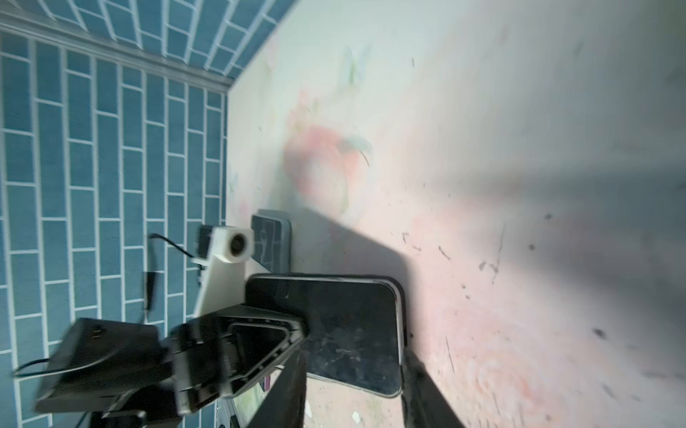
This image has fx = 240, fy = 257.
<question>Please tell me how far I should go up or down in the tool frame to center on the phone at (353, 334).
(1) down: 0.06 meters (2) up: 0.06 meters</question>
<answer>(1)</answer>
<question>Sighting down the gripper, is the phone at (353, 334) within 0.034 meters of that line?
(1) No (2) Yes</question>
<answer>(1)</answer>
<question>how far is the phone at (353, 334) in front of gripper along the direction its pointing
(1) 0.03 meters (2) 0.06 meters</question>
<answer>(2)</answer>
